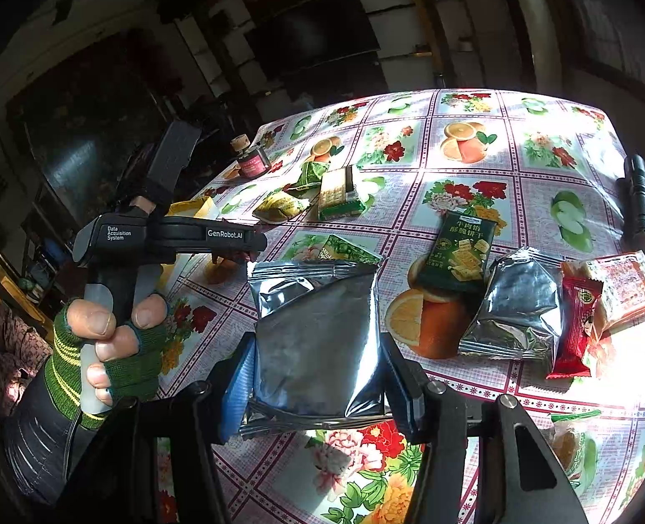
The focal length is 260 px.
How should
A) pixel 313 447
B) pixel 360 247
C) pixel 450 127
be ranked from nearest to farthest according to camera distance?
pixel 313 447 → pixel 360 247 → pixel 450 127

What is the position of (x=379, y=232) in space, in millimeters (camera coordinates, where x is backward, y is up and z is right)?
(-246, 29, 55)

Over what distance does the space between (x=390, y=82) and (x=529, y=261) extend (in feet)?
7.96

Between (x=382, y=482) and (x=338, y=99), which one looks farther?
(x=338, y=99)

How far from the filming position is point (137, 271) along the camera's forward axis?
0.420 feet

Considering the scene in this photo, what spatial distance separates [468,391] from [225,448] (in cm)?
17.1

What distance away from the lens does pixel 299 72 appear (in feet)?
6.77

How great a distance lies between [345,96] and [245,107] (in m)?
1.20

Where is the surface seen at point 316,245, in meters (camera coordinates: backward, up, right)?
(-0.266, 0.017, -0.007)

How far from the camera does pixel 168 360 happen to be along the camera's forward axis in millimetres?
223

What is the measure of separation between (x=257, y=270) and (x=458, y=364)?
13.4 centimetres

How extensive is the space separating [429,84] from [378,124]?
2061 millimetres

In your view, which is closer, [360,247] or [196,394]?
[196,394]

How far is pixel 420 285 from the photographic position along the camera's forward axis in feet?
0.62

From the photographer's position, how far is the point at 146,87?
2.16 metres

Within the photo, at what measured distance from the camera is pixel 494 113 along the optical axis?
0.28 m

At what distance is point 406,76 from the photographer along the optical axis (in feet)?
5.76

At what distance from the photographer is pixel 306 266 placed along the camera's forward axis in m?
0.13

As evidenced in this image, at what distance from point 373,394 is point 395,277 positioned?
0.12 metres

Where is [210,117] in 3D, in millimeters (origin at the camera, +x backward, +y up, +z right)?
(-2754, 1906, -1448)

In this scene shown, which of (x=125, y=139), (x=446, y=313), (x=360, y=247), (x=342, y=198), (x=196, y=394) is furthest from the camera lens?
(x=125, y=139)

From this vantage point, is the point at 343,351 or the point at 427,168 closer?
the point at 343,351

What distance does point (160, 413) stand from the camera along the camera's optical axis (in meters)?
0.06
